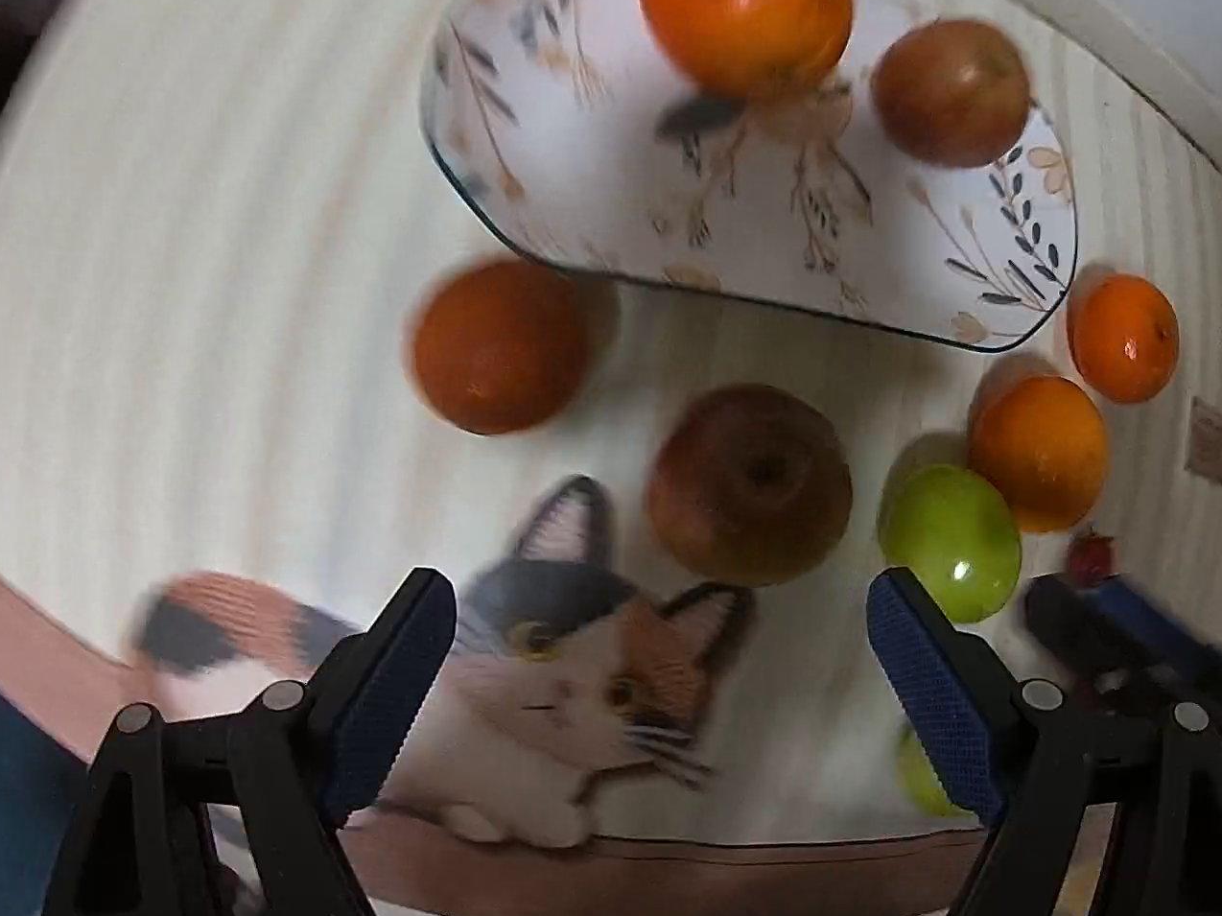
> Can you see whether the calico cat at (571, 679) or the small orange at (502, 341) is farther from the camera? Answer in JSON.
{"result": "calico cat"}
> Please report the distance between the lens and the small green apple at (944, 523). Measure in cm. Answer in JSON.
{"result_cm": 18.4}
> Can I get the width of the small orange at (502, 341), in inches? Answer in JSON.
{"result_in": 2.1}
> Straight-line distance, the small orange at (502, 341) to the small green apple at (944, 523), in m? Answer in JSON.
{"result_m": 0.155}
